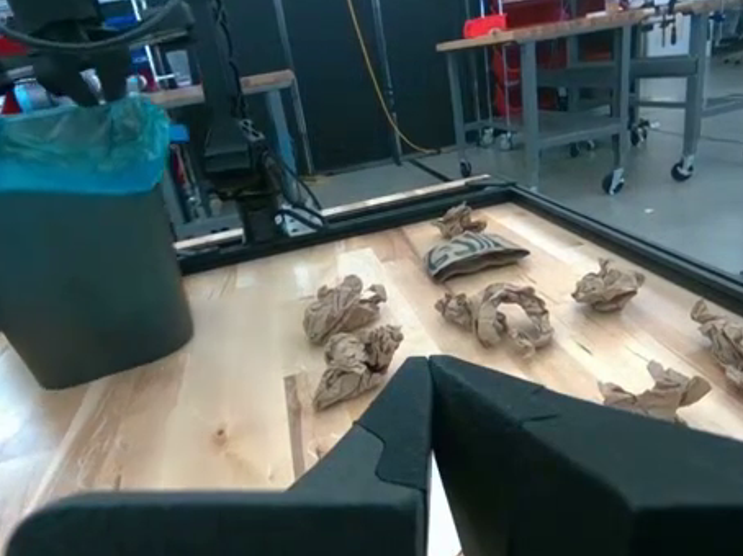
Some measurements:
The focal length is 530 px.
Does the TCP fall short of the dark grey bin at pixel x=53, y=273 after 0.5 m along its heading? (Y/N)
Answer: N.
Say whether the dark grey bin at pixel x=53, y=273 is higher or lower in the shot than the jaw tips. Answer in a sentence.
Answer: In the shot, the dark grey bin at pixel x=53, y=273 appears higher than the jaw tips.
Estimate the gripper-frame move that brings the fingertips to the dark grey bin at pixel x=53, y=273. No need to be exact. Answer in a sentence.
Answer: The hand-frame displacement from the fingertips to the dark grey bin at pixel x=53, y=273 is 28 cm left, 9 cm down and 31 cm forward.
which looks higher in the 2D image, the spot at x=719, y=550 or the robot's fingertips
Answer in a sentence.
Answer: The robot's fingertips are higher in the 2D image.
